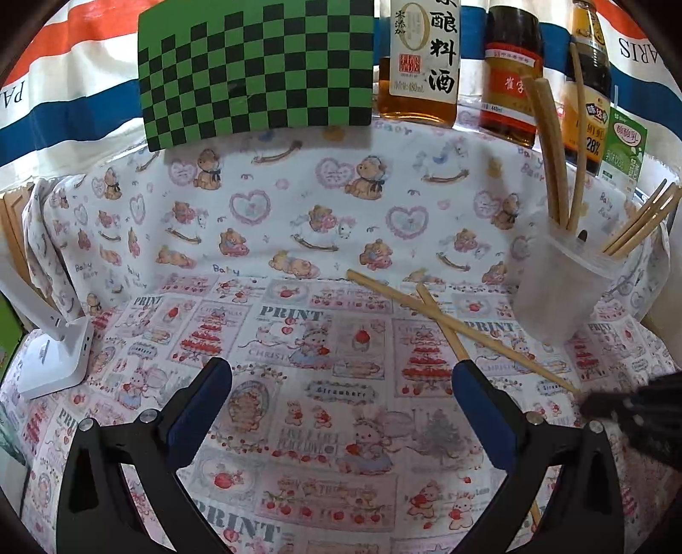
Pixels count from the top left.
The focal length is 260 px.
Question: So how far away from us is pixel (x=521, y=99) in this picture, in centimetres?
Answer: That's 14.6 centimetres.

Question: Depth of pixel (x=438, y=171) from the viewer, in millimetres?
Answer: Roughly 180 millimetres.

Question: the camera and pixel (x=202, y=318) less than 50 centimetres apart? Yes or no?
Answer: yes

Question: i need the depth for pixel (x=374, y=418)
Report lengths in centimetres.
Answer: Depth: 14.4 centimetres.

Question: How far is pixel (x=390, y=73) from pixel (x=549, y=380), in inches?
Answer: Roughly 11.0 inches.

